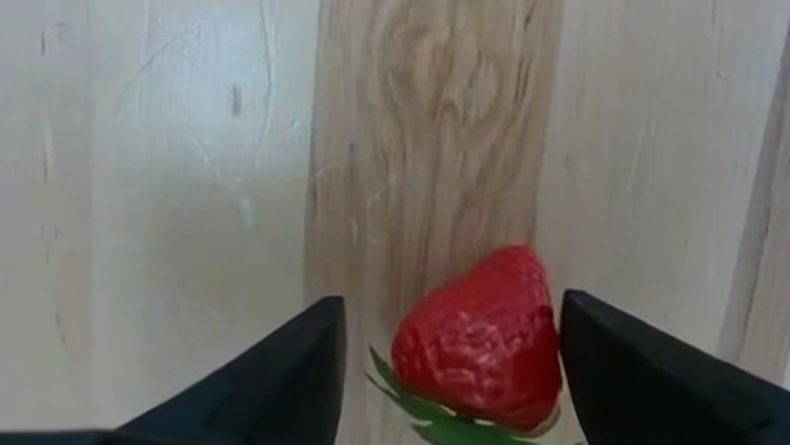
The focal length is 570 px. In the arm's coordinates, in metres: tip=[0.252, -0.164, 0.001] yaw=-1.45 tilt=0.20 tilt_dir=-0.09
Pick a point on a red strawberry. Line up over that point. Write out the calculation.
Red strawberry: pixel (480, 336)
Going straight down, the gripper lands at: (450, 319)
Gap right in the picture ~ 0.003 m
Gap up in the picture ~ 0.003 m
Picture right, in the arm's axes = (cos(yaw), sin(yaw)) = (cos(-1.45), sin(-1.45)) = (0.121, -0.993)
Picture up, in the arm's axes = (-sin(yaw), cos(yaw)) = (0.993, 0.121)
Move = gap right * picture right + gap up * picture up = 0.003 * (0.121, -0.993) + 0.003 * (0.993, 0.121) = (0.003, -0.003) m
New position = tip + move = (0.252, -0.164) + (0.003, -0.003) = (0.255, -0.167) m
Length of the move = sqrt(0.003**2 + (-0.003)**2) = 0.004 m
Lined up already (within 0.02 m)? 0.004 < 0.02, so yes
